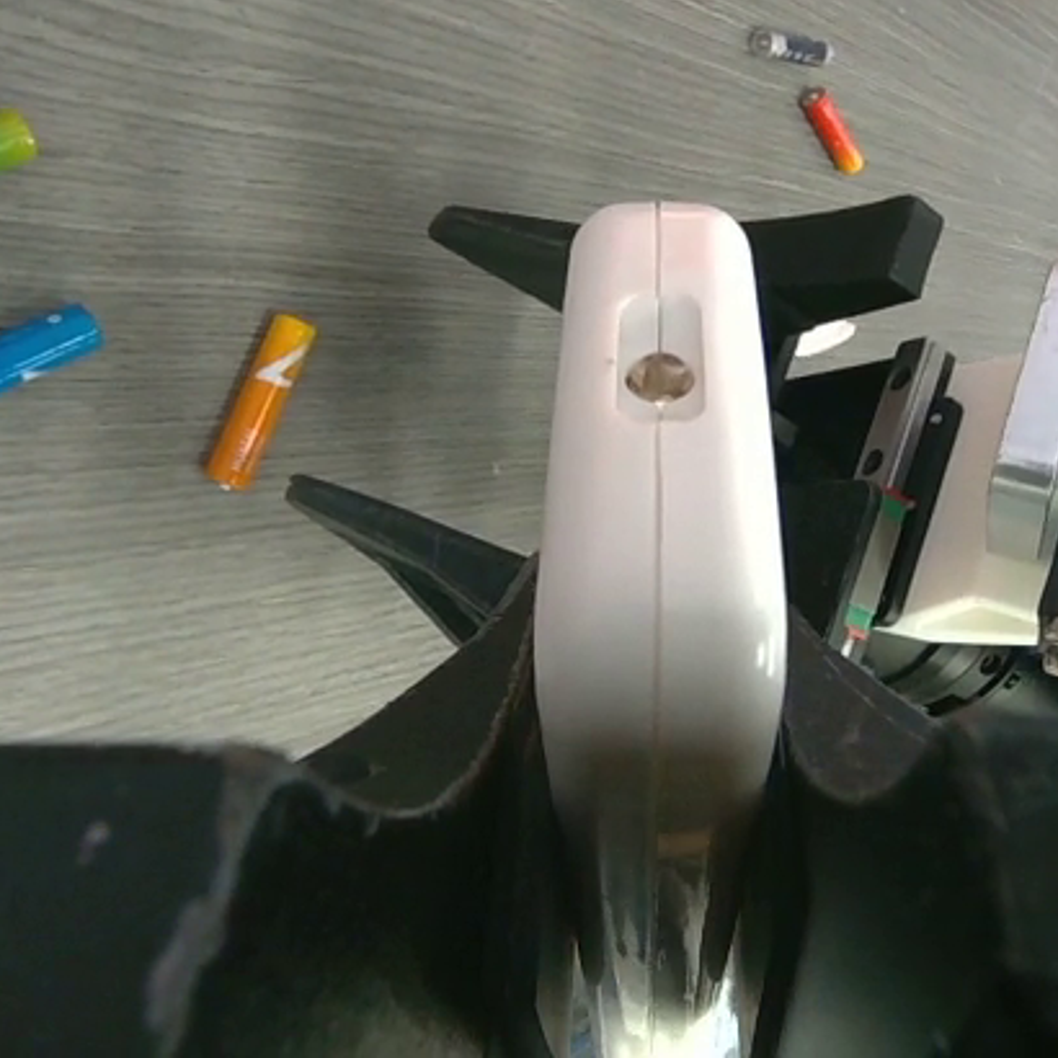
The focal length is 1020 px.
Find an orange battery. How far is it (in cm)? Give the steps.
Position in the image: (256, 411)
Opposite edges: (224, 485), (295, 319)
Apparent size = sqrt((295 - 224)^2 + (485 - 319)^2) = 181 px
True size ≈ 4.3 cm
Distance = focal length * true size / apparent size = 1020 * 4.3 / 181 = 24.2 cm
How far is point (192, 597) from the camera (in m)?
0.243
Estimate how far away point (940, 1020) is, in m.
0.037
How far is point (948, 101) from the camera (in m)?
0.500
